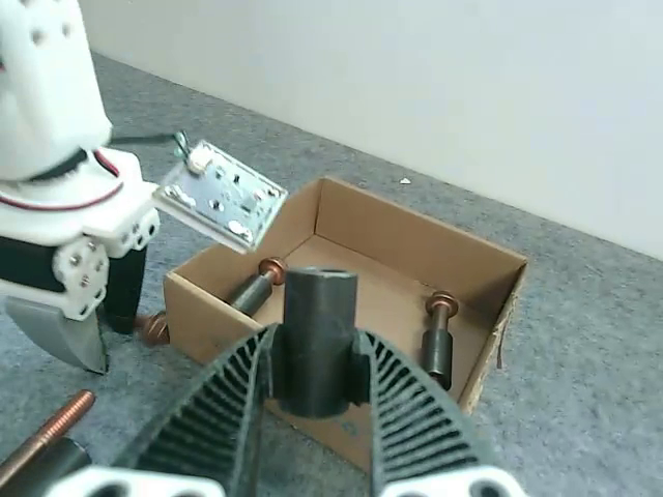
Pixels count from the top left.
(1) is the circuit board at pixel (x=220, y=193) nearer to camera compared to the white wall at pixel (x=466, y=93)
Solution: Yes.
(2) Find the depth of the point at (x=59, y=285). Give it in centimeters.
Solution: 18.1 centimeters.
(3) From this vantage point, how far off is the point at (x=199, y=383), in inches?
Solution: 3.8 inches.
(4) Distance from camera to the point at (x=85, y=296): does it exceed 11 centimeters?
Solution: Yes.
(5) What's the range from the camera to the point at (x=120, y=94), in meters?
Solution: 0.544 meters.
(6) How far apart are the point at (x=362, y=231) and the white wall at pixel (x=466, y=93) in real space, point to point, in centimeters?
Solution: 18.7 centimeters.
